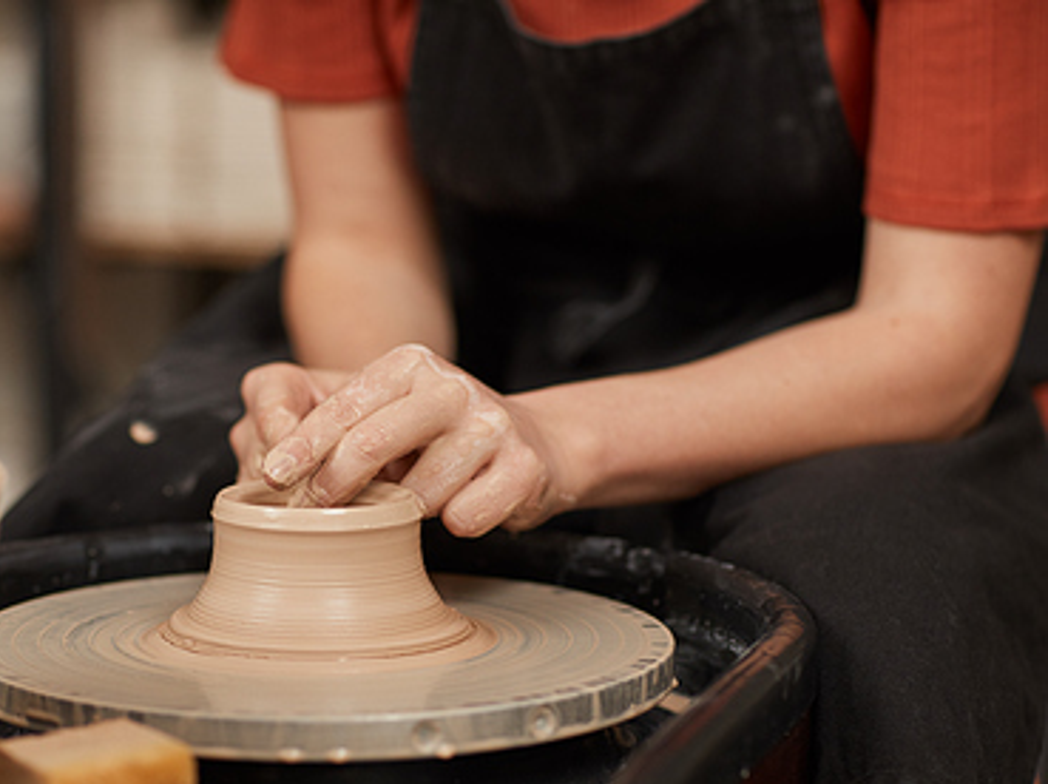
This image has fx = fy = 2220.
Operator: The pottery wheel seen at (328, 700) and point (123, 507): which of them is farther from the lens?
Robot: Point (123, 507)
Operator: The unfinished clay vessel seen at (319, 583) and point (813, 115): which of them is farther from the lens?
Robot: Point (813, 115)
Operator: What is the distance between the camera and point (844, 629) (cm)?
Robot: 101.6 cm
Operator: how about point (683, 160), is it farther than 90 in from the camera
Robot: Nope
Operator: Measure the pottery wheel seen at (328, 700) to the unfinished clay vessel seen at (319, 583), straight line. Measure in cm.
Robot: 8.2 cm
